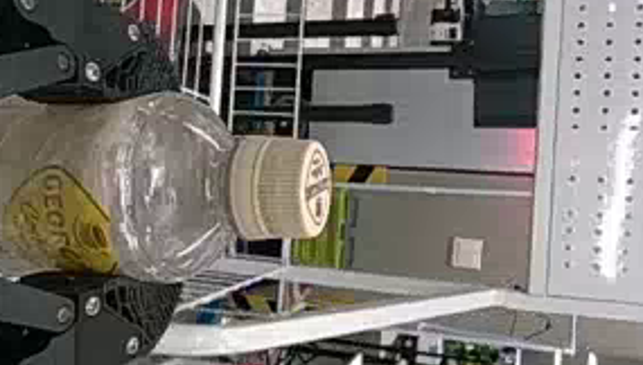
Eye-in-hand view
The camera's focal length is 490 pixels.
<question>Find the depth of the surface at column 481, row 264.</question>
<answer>200.5 centimetres</answer>
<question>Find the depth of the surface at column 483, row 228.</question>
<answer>201.2 centimetres</answer>
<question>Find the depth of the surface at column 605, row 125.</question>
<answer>43.0 centimetres</answer>
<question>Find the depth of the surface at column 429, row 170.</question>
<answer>215.2 centimetres</answer>
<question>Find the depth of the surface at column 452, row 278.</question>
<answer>204.0 centimetres</answer>
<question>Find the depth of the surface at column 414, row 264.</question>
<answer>209.9 centimetres</answer>
